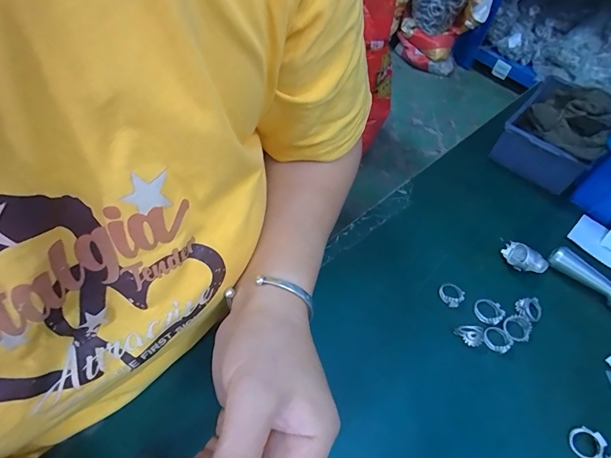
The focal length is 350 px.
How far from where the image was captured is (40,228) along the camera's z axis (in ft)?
0.453

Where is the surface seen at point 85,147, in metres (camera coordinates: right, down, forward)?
(-0.086, -0.032, 0.136)

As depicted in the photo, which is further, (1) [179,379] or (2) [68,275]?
(1) [179,379]

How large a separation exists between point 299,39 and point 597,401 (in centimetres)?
34.5

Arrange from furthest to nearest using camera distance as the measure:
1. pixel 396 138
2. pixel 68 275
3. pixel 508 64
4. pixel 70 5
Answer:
pixel 508 64 > pixel 396 138 > pixel 68 275 > pixel 70 5

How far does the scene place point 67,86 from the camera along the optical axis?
0.121m

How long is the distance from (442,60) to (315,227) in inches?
80.65

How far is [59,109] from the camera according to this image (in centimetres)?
12.4

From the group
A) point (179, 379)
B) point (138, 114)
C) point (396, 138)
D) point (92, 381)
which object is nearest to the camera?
point (138, 114)

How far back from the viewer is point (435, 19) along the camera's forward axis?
6.242 feet

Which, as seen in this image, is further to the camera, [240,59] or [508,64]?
[508,64]

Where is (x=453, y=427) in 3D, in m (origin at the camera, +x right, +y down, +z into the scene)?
(0.110, 0.147, 0.260)

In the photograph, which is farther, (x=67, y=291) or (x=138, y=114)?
(x=67, y=291)

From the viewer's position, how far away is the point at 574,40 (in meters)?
1.561

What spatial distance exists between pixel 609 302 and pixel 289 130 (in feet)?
1.077

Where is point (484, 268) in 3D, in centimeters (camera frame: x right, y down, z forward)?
(17.2, 3.8, 33.6)

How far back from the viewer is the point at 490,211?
15.18 inches

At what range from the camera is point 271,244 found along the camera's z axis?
22.4 cm

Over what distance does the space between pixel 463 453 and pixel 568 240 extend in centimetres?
24.0

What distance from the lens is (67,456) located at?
0.233m

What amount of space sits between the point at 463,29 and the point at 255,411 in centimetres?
226.0

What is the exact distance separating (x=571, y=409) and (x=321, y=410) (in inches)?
8.98

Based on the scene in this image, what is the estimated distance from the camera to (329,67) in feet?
0.612
